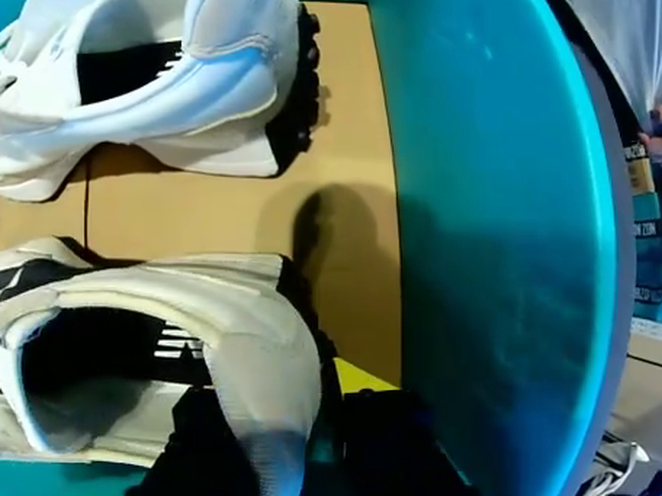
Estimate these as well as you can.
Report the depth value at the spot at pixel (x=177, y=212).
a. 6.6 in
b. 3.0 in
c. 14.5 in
a.
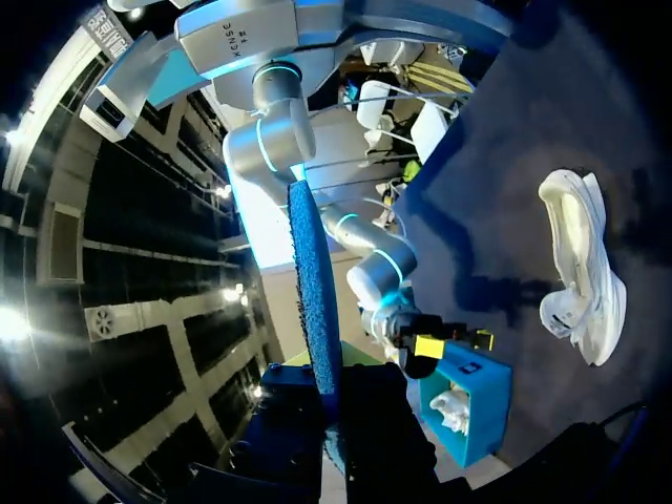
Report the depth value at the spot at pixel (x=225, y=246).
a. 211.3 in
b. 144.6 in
a.
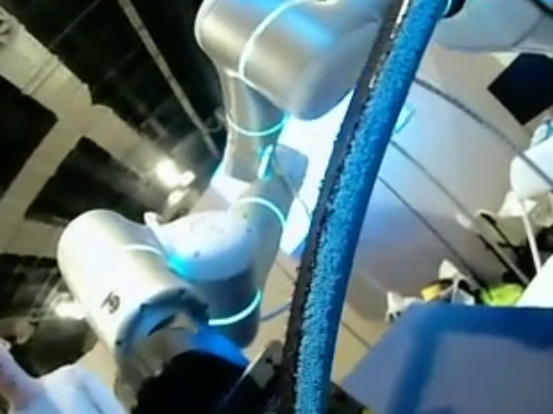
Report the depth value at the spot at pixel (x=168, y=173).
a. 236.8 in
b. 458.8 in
a.
